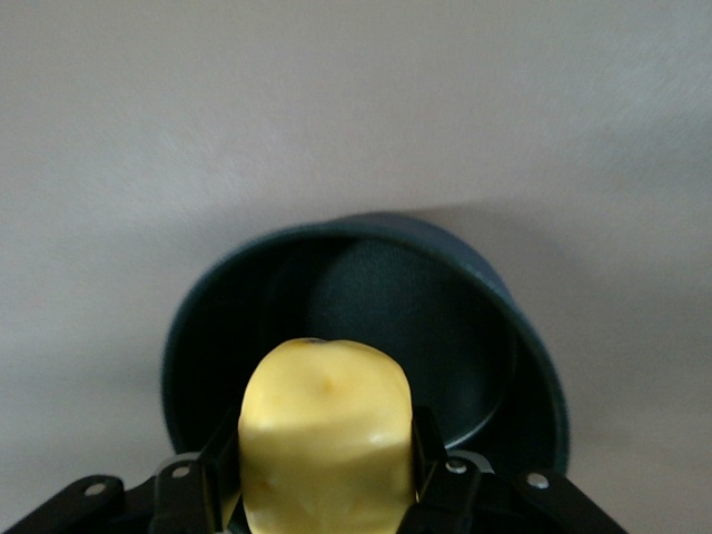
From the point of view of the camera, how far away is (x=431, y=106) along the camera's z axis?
0.216 meters

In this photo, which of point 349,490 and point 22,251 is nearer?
point 349,490

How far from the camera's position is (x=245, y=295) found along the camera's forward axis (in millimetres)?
226

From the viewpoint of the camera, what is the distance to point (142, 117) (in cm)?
25.0

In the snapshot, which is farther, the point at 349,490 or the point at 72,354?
the point at 72,354

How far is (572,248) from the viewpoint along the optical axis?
21.3 centimetres

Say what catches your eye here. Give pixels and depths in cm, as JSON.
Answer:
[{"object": "pot", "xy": [445, 313], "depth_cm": 22.6}, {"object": "potato", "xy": [325, 442], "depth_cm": 13.0}]

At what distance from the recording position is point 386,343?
0.784ft

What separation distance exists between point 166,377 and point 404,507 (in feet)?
0.374

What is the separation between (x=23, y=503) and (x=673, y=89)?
1.787ft

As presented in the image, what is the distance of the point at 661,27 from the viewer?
187 millimetres

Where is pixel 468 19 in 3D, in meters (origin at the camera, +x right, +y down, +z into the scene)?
(0.053, -0.119, 0.204)

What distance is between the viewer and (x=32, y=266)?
0.296 metres

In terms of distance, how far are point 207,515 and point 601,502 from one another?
24.1 centimetres

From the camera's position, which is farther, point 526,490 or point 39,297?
point 39,297

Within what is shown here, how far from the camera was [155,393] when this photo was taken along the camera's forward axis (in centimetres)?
30.0

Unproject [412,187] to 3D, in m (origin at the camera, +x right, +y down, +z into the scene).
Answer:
(0.028, -0.042, 0.223)

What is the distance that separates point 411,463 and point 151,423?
9.63 inches
